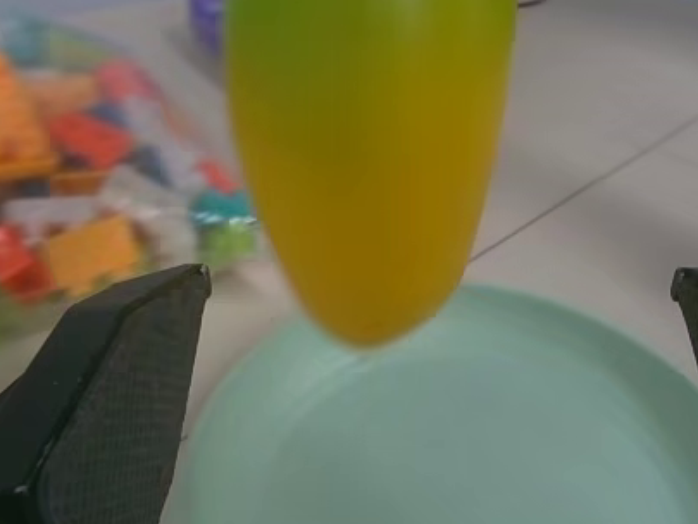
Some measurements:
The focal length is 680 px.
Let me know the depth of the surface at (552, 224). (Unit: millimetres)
366 mm.

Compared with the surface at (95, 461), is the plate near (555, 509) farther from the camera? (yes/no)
Yes.

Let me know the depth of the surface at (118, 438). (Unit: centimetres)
7.1 cm.

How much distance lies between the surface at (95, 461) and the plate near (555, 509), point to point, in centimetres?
19.6 cm.

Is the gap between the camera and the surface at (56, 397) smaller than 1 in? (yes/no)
No.

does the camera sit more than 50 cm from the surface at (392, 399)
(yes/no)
No.

